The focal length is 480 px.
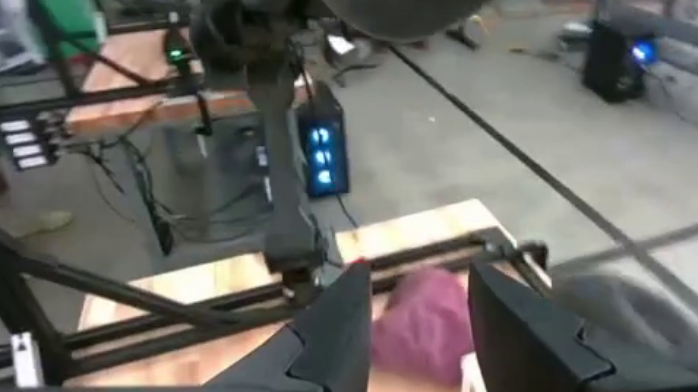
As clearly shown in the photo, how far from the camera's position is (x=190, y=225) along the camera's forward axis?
7.130 ft

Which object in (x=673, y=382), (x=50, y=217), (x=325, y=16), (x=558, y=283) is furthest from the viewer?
(x=50, y=217)

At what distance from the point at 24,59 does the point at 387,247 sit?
4.842ft

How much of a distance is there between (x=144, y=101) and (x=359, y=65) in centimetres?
289.1

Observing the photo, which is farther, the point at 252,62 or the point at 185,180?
the point at 185,180

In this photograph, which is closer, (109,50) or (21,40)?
(21,40)

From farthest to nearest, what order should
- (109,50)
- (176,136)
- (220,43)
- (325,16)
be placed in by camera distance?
1. (176,136)
2. (109,50)
3. (220,43)
4. (325,16)

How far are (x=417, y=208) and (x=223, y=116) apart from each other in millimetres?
1132

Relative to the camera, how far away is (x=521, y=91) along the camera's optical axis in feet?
11.402

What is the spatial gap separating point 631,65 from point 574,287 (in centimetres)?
323.1

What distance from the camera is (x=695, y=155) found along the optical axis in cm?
251.5

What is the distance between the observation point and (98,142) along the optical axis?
155.9 cm

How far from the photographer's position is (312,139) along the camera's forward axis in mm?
2332

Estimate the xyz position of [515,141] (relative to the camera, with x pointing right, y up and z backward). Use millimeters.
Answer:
(1029, 338, -2867)

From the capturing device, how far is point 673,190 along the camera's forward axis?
226.5 cm

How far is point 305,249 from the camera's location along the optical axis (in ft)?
2.262

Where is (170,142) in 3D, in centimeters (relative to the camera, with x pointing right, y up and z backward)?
(-102.8, 30.8, -285.1)

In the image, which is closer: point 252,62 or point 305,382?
point 305,382

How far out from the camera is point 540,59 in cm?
398.9

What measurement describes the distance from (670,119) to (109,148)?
10.342 feet

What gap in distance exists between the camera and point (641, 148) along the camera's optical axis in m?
2.639

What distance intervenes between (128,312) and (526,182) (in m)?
2.150

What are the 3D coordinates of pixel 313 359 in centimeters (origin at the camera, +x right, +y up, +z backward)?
(-0.5, -2.2, -6.4)
